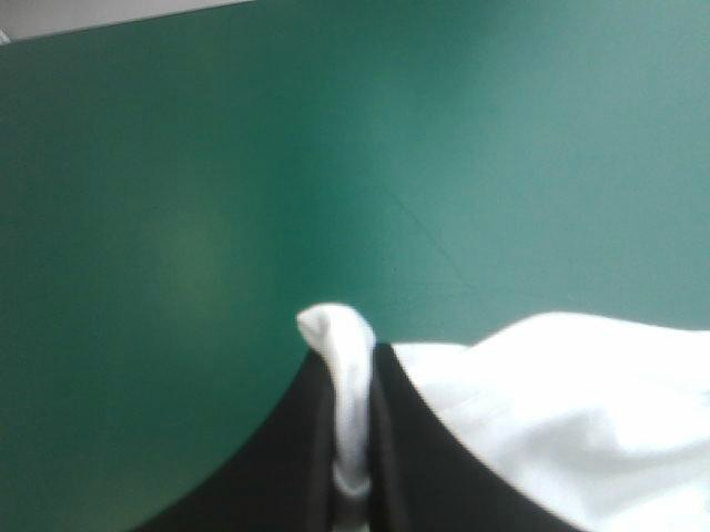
What's the z-distance of the surface at (x=666, y=126) from the camera? It's roughly 38.4 cm from the lens.
What's the range from the camera to the surface at (x=172, y=183)? It's about 42.9 cm away.
The surface at (x=84, y=264) — depth? Its depth is about 40.3 cm.
What distance separates the surface at (x=325, y=181) from the surface at (x=172, y=183)? I get 12.2 cm.
How far away from the viewer does the surface at (x=325, y=181) sit? Roughly 40.8 cm from the viewpoint.
Has the surface at (x=489, y=154) got more than 60 cm of space between it and the camera? Answer yes or no. no
What distance separates the surface at (x=44, y=243) from the camera? The depth is 41.9 cm.
